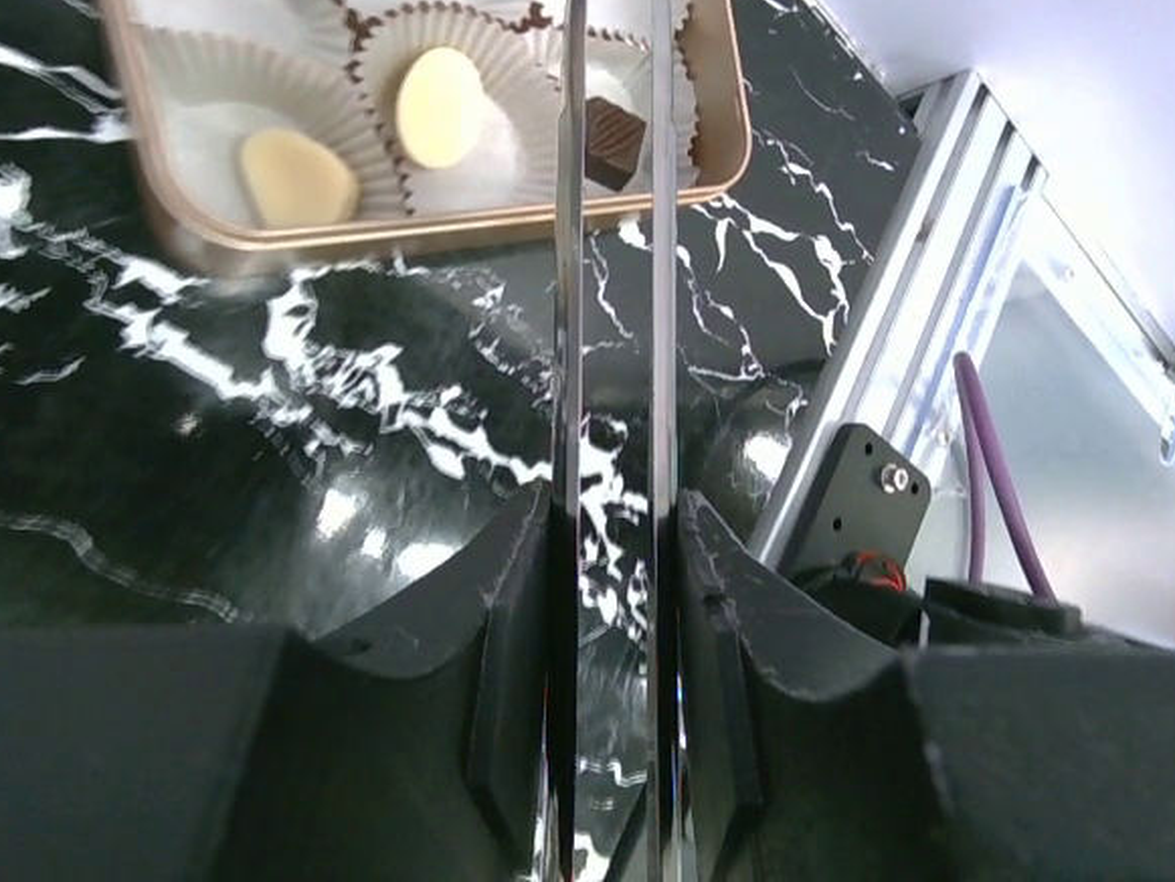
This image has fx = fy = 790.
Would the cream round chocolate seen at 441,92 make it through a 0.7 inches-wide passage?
No.
